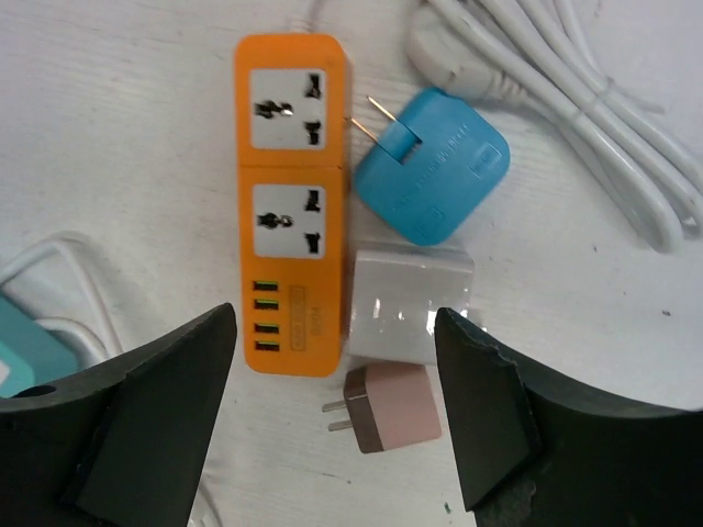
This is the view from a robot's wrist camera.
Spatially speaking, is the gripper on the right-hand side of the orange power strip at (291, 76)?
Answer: yes
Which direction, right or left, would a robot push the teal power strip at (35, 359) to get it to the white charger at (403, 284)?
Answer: right
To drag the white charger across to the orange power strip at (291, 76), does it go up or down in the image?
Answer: up
